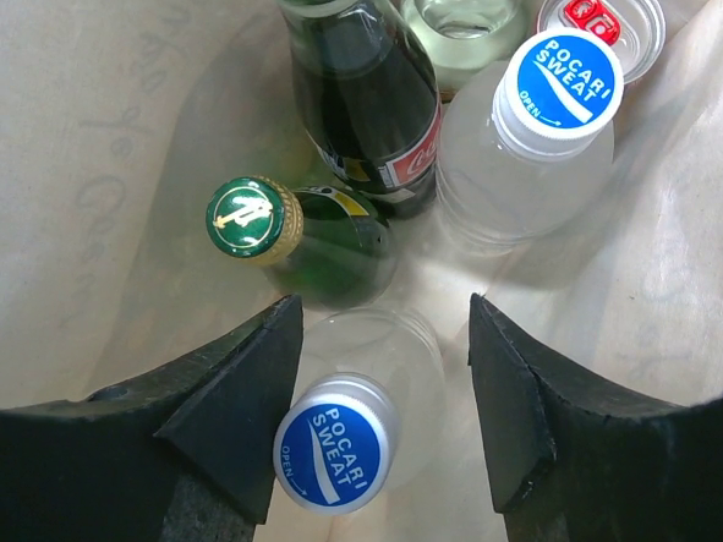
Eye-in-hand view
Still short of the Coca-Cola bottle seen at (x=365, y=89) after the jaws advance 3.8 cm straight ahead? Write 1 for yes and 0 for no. 1
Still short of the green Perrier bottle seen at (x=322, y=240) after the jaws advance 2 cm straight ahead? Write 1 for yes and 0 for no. 1
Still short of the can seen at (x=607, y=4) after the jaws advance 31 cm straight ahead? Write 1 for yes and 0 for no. 0
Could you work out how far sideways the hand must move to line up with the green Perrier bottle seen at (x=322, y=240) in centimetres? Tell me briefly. Should be 2.6 cm to the left.
